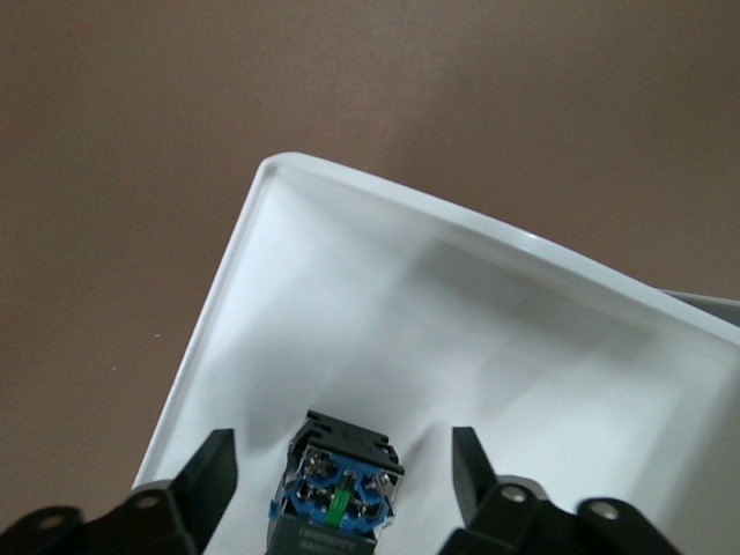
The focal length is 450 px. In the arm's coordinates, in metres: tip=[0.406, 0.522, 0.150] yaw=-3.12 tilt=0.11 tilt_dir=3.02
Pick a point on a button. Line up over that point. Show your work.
Button: pixel (335, 491)
Going straight down, the gripper lands at: (343, 442)
Offset right in the image: about -0.003 m
Offset up in the image: about -0.005 m
Image right, in the arm's axes = (cos(yaw), sin(yaw)) = (cos(-3.12), sin(-3.12)) = (-1.000, -0.022)
Image up, in the arm's axes = (-sin(yaw), cos(yaw)) = (0.022, -1.000)
Move = offset right * image right + offset up * image up = -0.003 * (-1.000, -0.022) + (-0.005) * (0.022, -1.000) = (0.003, 0.005) m
Goal = tip + move = (0.406, 0.522) + (0.003, 0.005) = (0.409, 0.527) m
Length of the move = sqrt(0.003^2 + 0.005^2) = 0.006 m
Lined up before moving (within 0.02 m)? 0.006 < 0.02, so yes
